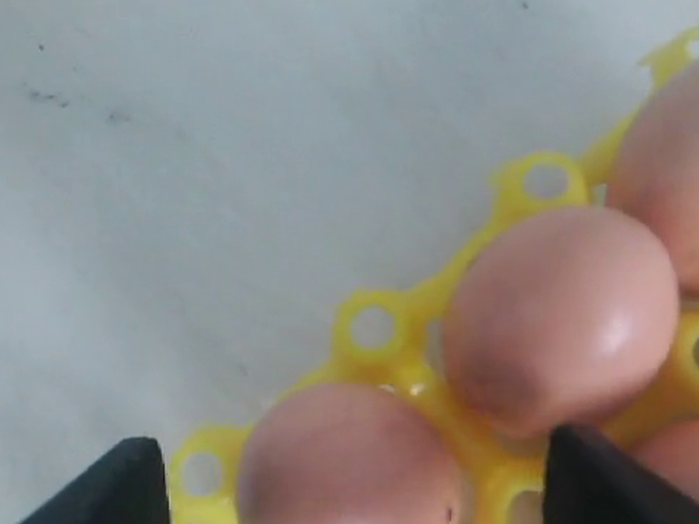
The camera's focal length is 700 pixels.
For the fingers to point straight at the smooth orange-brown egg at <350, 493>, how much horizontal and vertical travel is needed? 0.1 centimetres to the left and 0.3 centimetres down.
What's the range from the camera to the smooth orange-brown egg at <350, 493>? 12.3 centimetres, roughly.
